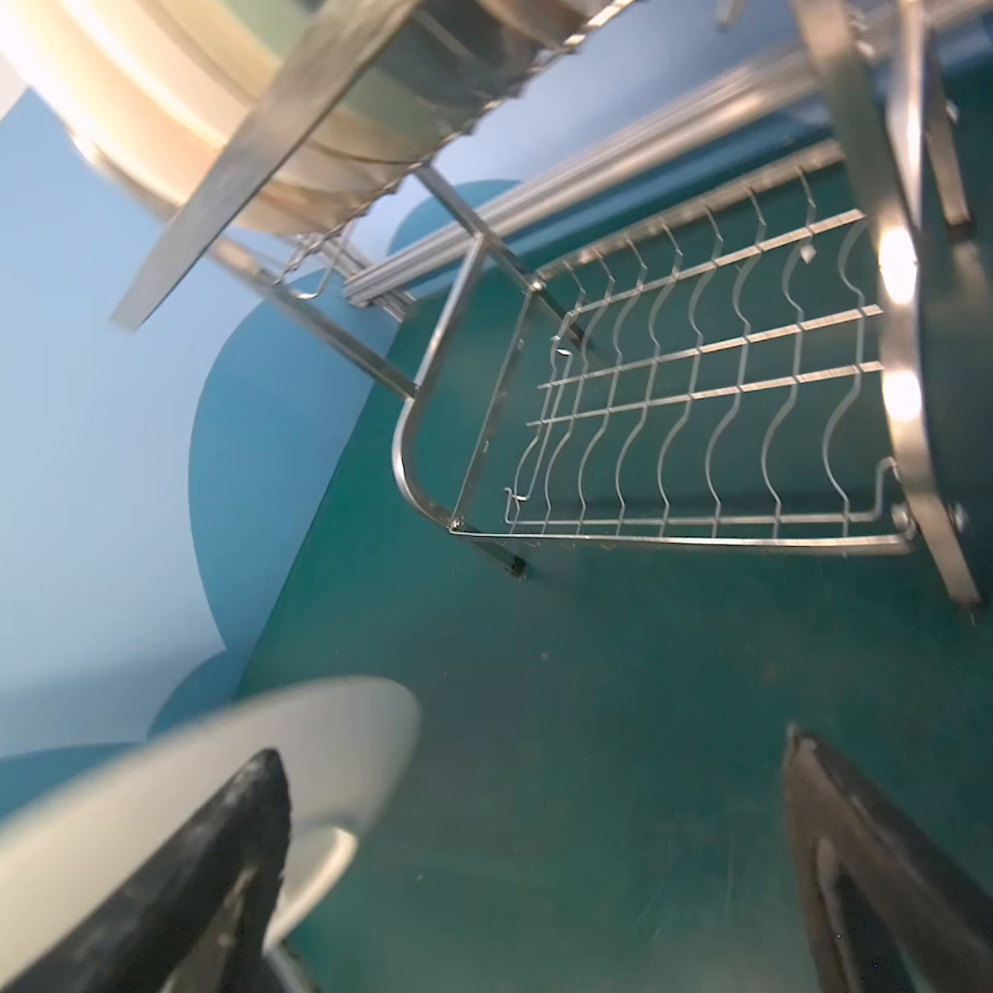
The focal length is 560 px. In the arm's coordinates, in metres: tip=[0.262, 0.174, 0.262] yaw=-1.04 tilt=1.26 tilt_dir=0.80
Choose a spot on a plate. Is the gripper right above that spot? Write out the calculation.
Plate: at (78, 839)
Spot straight below the gripper: (883, 878)
Gap right in the picture ≈ -0.131 m
Gap up in the picture ≈ -0.001 m
Picture right, in the arm's axes = (cos(yaw), sin(yaw)) = (cos(-1.04), sin(-1.04)) = (0.506, -0.862)
Picture up, in the arm's axes = (-sin(yaw), cos(yaw)) = (0.862, 0.506)
Move = gap right × picture right + gap up × picture up = -0.131 × (0.506, -0.862) + (-0.001) × (0.862, 0.506) = (-0.067, 0.112) m
New position = tip + move = (0.262, 0.174) + (-0.067, 0.112) = (0.195, 0.286) m
Length of the move = √((-0.067)² + 0.112²) = 0.131 m
Lined up (within 0.02 m)? 0.131 ≥ 0.02, so no
